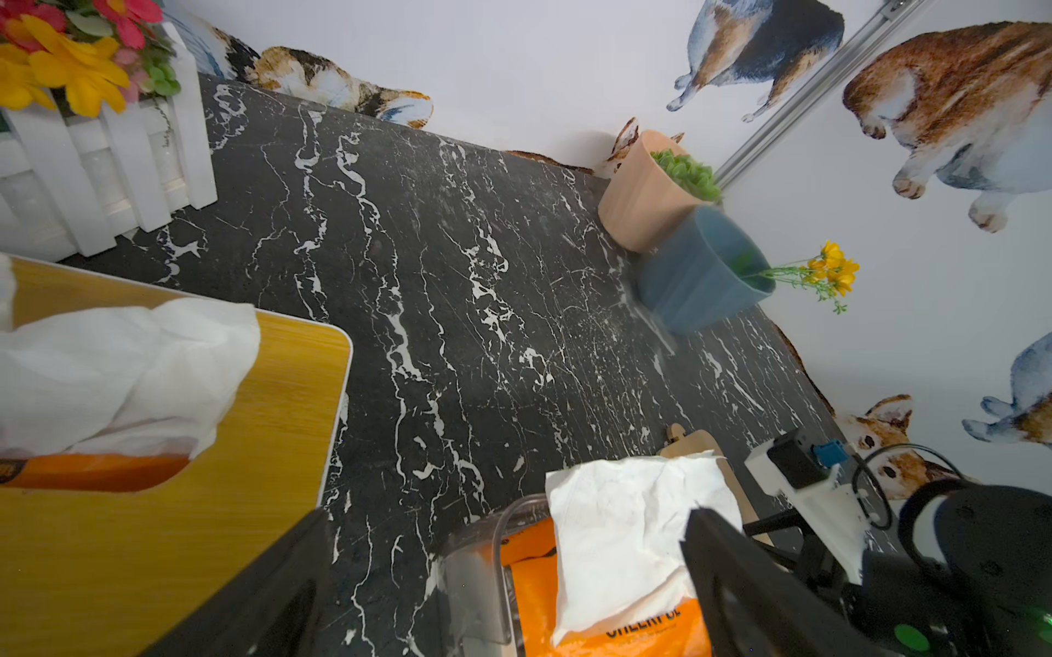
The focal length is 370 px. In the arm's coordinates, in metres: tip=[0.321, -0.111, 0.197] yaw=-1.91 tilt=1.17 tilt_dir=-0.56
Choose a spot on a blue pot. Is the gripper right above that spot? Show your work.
Blue pot: at (696, 283)
Where the gripper would land: (373, 580)
Gap right in the picture ≈ 0.296 m
Gap up in the picture ≈ 0.283 m
Picture right, in the arm's axes = (cos(yaw), sin(yaw)) = (cos(-1.91), sin(-1.91)) = (-0.333, -0.943)
Picture up, in the arm's axes = (-sin(yaw), cos(yaw)) = (0.943, -0.333)
Move = gap right × picture right + gap up × picture up = 0.296 × (-0.333, -0.943) + 0.283 × (0.943, -0.333) = (0.168, -0.373) m
Goal = tip + move = (0.321, -0.111) + (0.168, -0.373) = (0.489, -0.484) m
Distance to move = √(0.168² + (-0.373)²) = 0.409 m
Lined up (within 0.02 m)? 0.409 ≥ 0.02, so no
